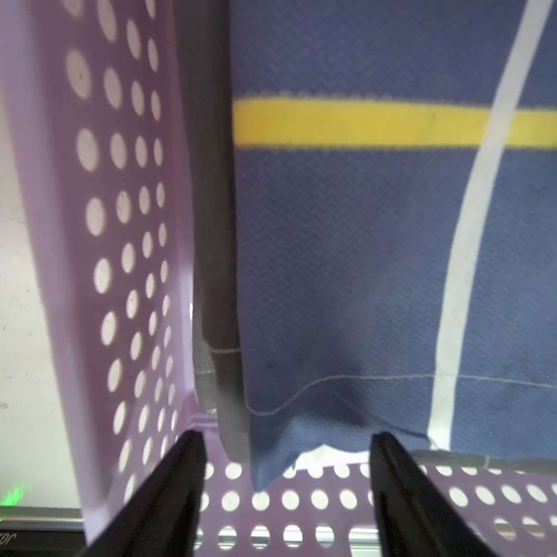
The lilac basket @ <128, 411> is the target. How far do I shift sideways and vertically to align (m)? left 0.051 metres, then up 0.004 metres
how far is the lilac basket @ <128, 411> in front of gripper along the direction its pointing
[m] 0.010 metres
